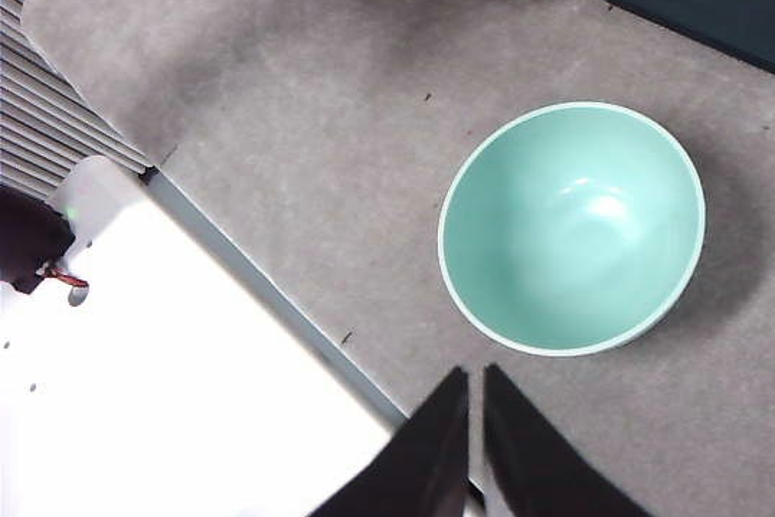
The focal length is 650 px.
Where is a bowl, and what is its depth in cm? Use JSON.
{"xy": [572, 228], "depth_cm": 33.6}
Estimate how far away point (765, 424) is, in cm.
27.9
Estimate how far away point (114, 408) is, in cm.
41.4
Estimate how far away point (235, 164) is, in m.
0.452
